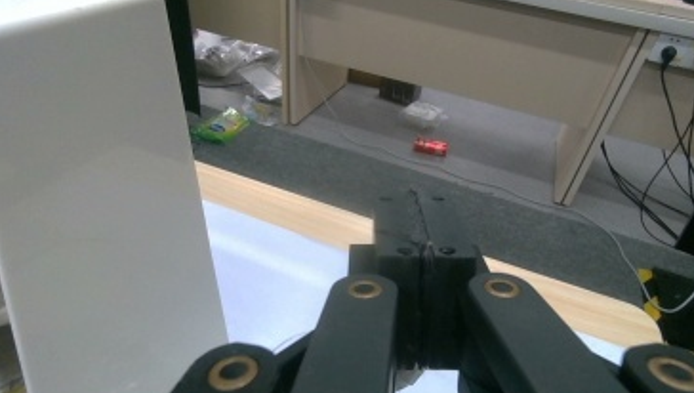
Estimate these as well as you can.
Prompt: Give an estimate of the distance between point [73, 33] and point [538, 81]. In inches, please. Return JSON.
Response: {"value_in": 56.2}

Prompt: Tell me how far into the scene point [538, 81] sits, measured from the camera. In inches, please. Return JSON.
Response: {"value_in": 51.8}

Prompt: What's the distance to point [73, 33] from the camera position? In inches, please. Return JSON.
Response: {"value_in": 4.6}

Prompt: Point [653, 165] is how far from the camera? In inches, please. Return JSON.
Response: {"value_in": 70.5}

Prompt: In terms of depth, which comes first from the camera: point [54, 361] or point [349, 8]? Return JSON.
Response: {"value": "point [54, 361]"}

